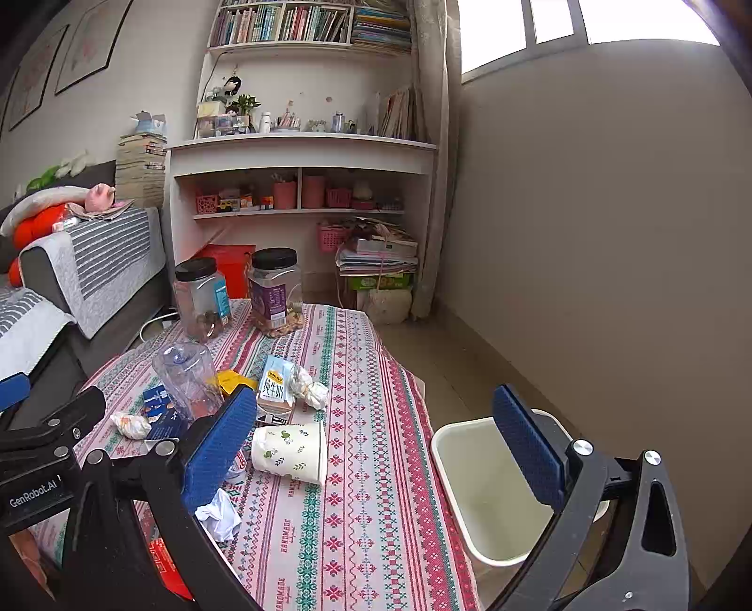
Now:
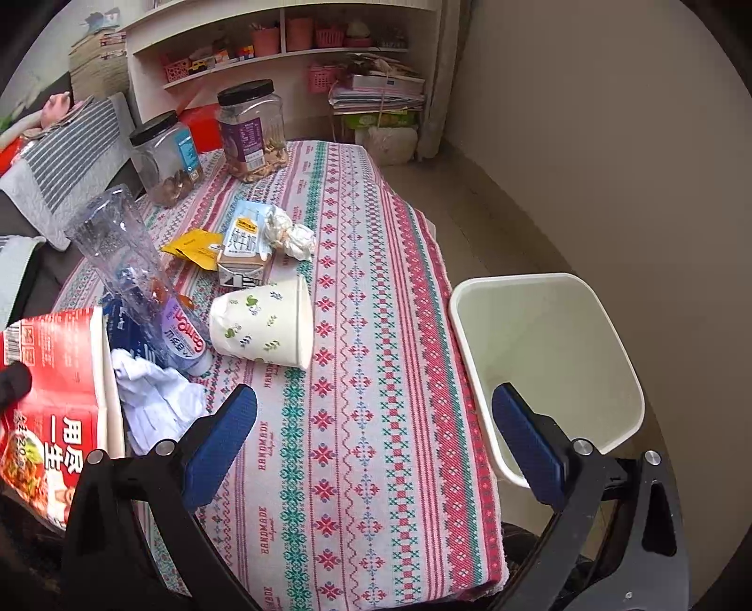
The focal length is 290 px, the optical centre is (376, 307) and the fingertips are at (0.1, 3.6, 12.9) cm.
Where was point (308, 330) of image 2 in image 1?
[324, 459]
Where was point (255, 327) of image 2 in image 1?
[288, 452]
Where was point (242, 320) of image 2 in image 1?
[278, 446]
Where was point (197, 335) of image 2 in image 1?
[241, 455]
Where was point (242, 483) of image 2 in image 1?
[266, 560]
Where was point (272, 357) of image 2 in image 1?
[299, 474]
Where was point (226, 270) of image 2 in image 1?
[261, 409]
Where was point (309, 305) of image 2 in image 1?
[325, 443]
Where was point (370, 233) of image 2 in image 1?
[371, 391]
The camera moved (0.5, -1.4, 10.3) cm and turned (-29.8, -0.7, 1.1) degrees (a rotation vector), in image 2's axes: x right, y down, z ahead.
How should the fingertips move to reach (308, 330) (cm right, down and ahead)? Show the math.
In image 1: (324, 459)
Lens distortion: too large to triangulate
Estimated depth ≈ 23.6 cm
Right of the camera = (x - centre x) * depth / focal length = (308 - 376) * 23.6 / 290 = -5.5 cm
Down from the camera = (y - centre y) * depth / focal length = (330 - 307) * 23.6 / 290 = 1.9 cm
From the fingertips = (right, down, depth) - fingertips = (-5.5, 1.9, 23.6) - (0.1, 3.6, 12.9) = (-5.6, -1.7, 10.7) cm
Would the fingertips close on that exact spot? no
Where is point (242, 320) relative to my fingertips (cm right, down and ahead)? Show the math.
In image 1: (278, 446)
Lens distortion: large, but it mostly cancels out here
Corrected for the turn = (278, 446) rotated by (29.8, 0.7, -1.1) degrees = (292, 287)
Shift in x = 292 - 242 = 50 px
Pixels from centre = 292 - 376 = -84 px
Depth = (focal length * move right - pixels from centre * move ahead) / shift = (290 * 0.5 - (-84) * 10.3) / 50 = (145 - (-865.2)) / 50 = 1010.2 / 50 = 20.2 cm
Right of the camera ≈ -10.1 cm
Down from the camera ≈ 1.0 cm
From the fingertips = (right, down, depth) - fingertips = (-10.1, 1.0, 20.2) - (0.1, 3.6, 12.9) = (-10.2, -2.6, 7.3) cm
Would the fingertips close on that exact spot? no
